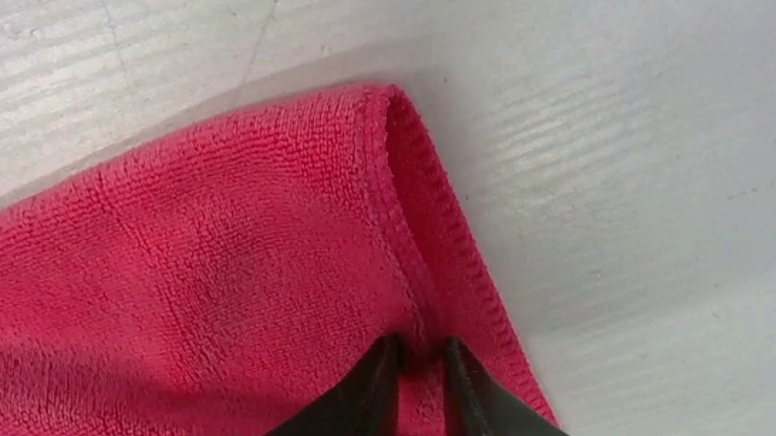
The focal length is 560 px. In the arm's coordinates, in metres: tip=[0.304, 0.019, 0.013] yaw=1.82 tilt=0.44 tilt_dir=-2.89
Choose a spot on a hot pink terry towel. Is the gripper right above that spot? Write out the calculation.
Hot pink terry towel: at (196, 284)
Going straight down, the gripper lands at: (419, 350)
Gap right in the picture ≈ -0.054 m
Gap up in the picture ≈ 0.022 m
Picture right, in the arm's axes = (cos(yaw), sin(yaw)) = (cos(1.82), sin(1.82)) = (-0.247, 0.969)
Picture up, in the arm's axes = (-sin(yaw), cos(yaw)) = (-0.969, -0.247)
Move = gap right × picture right + gap up × picture up = -0.054 × (-0.247, 0.969) + 0.022 × (-0.969, -0.247) = (-0.008, -0.058) m
New position = tip + move = (0.304, 0.019) + (-0.008, -0.058) = (0.296, -0.039) m
Distance to move = √((-0.008)² + (-0.058)²) = 0.059 m
Lined up (within 0.02 m)? 0.059 ≥ 0.02, so no
